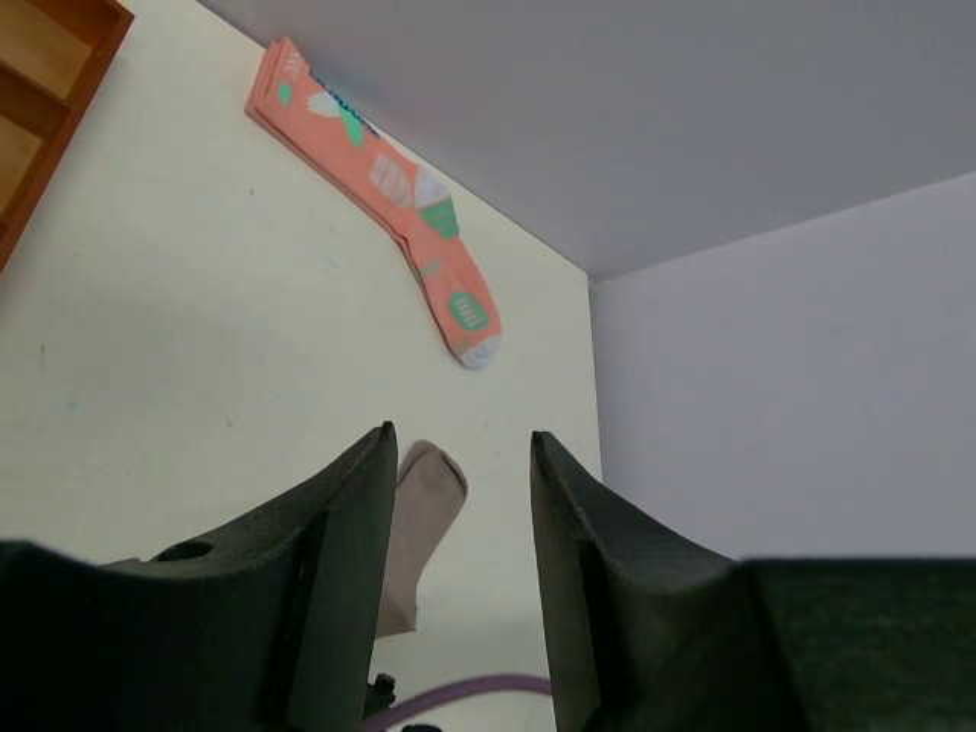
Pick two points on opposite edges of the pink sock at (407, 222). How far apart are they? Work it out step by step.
True span ≈ 35.2 cm
Edge pixels: (265, 55), (499, 329)
Apparent span = √((499 - 265)² + (329 - 55)²) = 360 px
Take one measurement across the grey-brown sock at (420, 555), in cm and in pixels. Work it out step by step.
True span ≈ 17.5 cm
Edge pixels: (408, 631), (438, 449)
Apparent span = √((438 - 408)² + (631 - 449)²) = 184 px
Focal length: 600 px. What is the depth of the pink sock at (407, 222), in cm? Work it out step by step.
Depth = focal length × true span / apparent span = 600 × 35.2 / 360 = 58.7 cm
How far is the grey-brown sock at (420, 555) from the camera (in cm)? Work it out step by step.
Depth = focal length × true span / apparent span = 600 × 17.5 / 184 = 57.1 cm
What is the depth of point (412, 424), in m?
0.596
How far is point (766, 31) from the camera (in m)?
0.525
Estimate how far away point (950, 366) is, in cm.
70.4
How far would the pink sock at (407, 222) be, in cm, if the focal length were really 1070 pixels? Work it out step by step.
Depth = focal length × true span / apparent span = 1070 × 35.2 / 360 = 104.6 cm
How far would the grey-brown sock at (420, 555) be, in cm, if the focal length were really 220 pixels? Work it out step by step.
Depth = focal length × true span / apparent span = 220 × 17.5 / 184 = 20.9 cm
